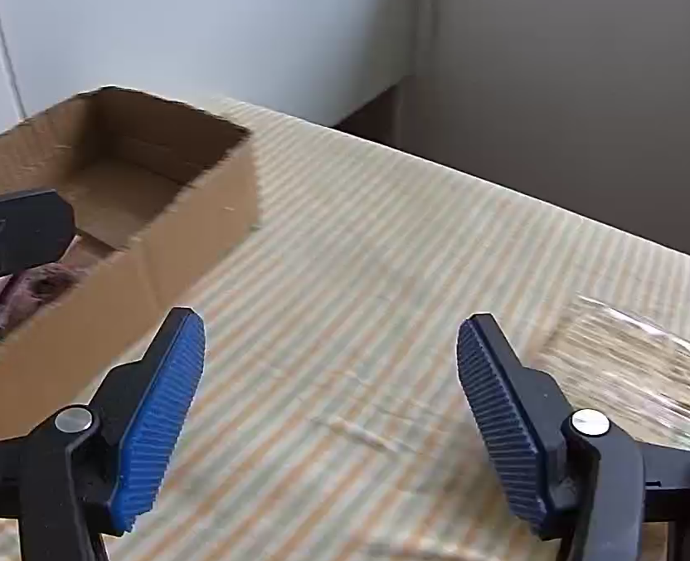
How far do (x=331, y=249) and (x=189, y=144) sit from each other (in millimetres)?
116

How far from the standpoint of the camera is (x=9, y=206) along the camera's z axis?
111 mm

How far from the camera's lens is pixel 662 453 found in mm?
73

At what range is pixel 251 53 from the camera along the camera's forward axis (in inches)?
18.66

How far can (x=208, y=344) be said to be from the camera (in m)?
0.251

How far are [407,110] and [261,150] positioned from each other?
0.523 metres

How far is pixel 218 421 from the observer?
221mm

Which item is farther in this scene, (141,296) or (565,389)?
(141,296)

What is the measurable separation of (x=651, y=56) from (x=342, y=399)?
1.995ft

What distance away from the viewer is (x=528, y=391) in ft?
0.288

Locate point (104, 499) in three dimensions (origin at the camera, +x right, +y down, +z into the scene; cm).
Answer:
(-3.4, 3.3, 6.4)

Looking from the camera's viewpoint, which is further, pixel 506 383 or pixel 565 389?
pixel 565 389

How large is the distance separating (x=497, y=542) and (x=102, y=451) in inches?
6.59

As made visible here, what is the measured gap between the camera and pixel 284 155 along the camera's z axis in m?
0.370

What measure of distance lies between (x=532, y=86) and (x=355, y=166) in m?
0.451

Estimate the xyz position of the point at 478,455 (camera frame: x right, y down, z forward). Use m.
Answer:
(0.058, 0.078, 0.212)

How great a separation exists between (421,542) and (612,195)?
0.666 m

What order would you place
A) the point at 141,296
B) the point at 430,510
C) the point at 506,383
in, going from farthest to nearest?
the point at 141,296
the point at 430,510
the point at 506,383

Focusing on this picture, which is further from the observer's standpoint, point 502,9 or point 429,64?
point 429,64

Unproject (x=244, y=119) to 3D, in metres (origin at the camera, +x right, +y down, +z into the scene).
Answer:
(-0.084, -0.132, 0.404)

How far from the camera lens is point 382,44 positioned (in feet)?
2.205

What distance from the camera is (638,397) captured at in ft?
0.610

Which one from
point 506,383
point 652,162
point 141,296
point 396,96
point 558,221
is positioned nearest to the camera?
point 506,383
